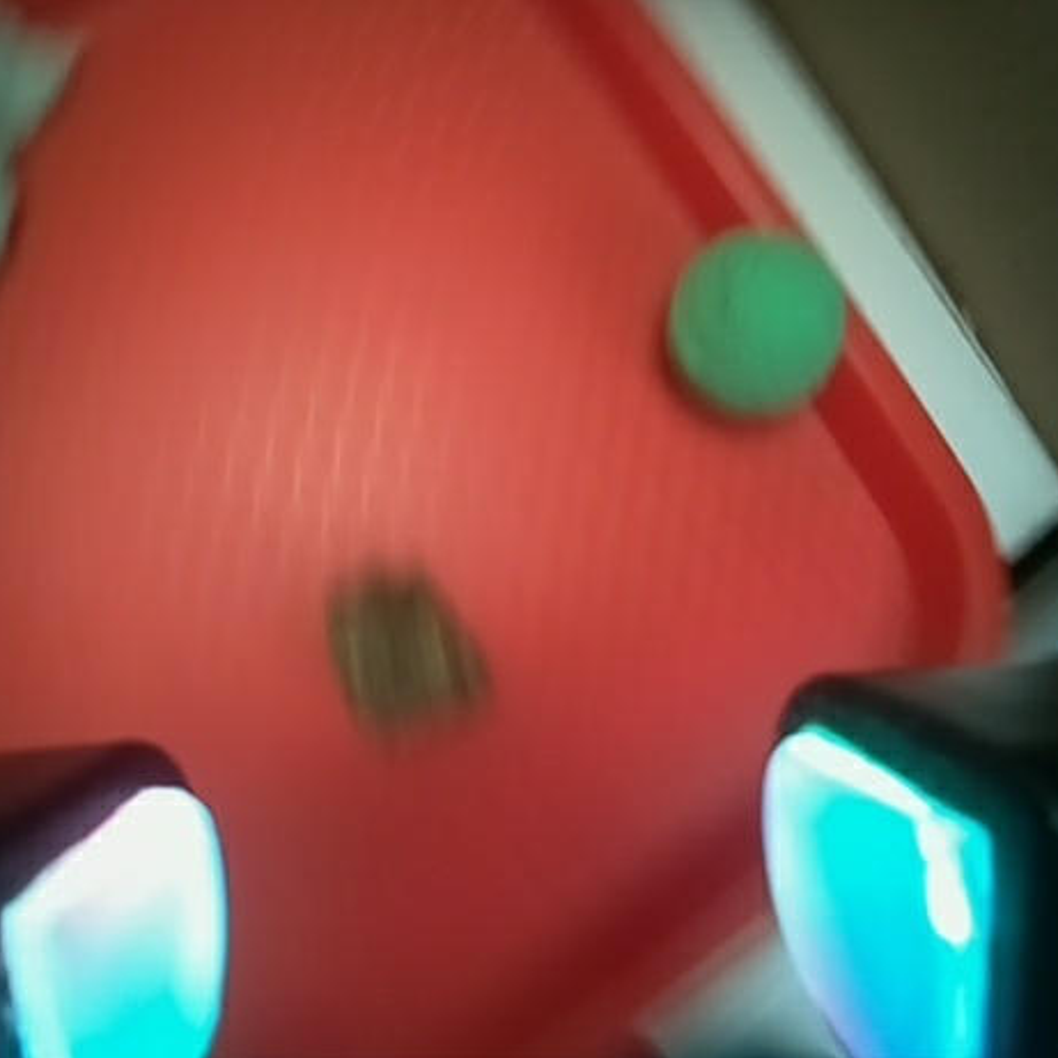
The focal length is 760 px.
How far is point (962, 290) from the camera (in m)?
0.214
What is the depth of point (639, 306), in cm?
19.8
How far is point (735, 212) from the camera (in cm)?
19.1
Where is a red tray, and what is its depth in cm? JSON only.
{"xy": [320, 317], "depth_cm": 18.7}
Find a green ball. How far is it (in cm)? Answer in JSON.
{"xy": [758, 315], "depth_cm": 16.7}
